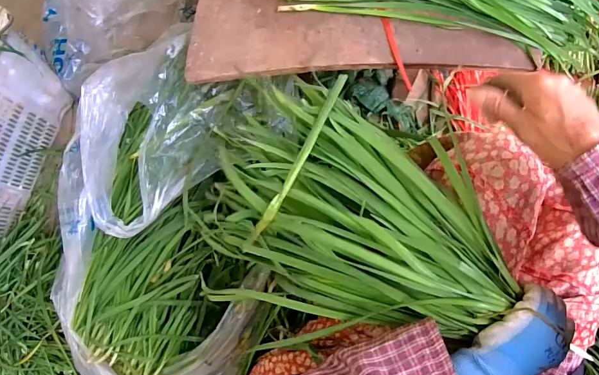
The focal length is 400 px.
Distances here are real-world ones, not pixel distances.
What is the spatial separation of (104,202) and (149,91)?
0.577 feet

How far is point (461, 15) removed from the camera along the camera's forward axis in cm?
41.0

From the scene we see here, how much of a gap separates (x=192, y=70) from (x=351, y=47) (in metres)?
0.18

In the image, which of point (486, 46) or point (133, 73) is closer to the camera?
point (486, 46)

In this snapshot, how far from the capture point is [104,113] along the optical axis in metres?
0.49

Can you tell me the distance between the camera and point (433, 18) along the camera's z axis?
1.362 ft

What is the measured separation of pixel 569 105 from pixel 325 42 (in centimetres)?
27.3

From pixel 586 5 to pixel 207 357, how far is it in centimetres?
72.2

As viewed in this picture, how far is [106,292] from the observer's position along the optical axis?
0.52 metres

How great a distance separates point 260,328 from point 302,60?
379 mm

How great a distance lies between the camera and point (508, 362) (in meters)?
0.28

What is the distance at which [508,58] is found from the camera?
1.306ft

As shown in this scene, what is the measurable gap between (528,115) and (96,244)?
1.897 feet

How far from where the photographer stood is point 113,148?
0.51 meters

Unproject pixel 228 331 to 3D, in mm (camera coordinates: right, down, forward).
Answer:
(-109, 199, 533)

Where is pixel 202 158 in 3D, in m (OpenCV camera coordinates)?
(-0.134, -0.040, 0.526)

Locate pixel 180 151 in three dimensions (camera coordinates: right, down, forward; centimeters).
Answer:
(-16.7, -5.2, 53.2)

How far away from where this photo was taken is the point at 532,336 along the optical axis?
10.77 inches

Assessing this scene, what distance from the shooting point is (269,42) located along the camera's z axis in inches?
16.91
